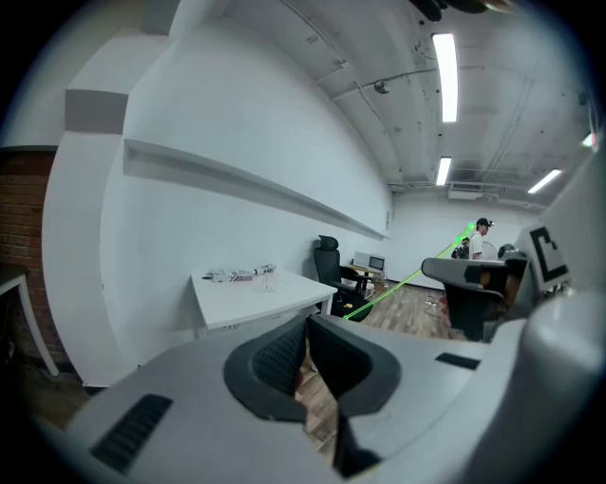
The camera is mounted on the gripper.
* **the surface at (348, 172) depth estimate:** 196.4 centimeters
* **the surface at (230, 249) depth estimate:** 102.6 centimeters
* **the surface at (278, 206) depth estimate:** 133.3 centimeters
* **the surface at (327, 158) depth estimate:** 156.6 centimeters
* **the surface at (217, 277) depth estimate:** 80.4 centimeters
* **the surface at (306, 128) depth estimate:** 127.8 centimeters
